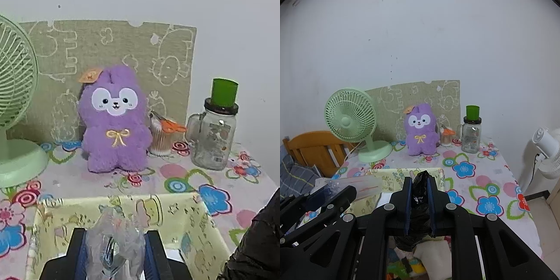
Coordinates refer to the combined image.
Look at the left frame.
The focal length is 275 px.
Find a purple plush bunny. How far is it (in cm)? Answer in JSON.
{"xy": [115, 122], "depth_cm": 52.4}
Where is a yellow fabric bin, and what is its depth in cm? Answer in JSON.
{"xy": [195, 224], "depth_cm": 31.8}
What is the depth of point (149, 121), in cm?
61.0
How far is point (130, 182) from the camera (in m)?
0.521
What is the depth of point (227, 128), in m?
0.518
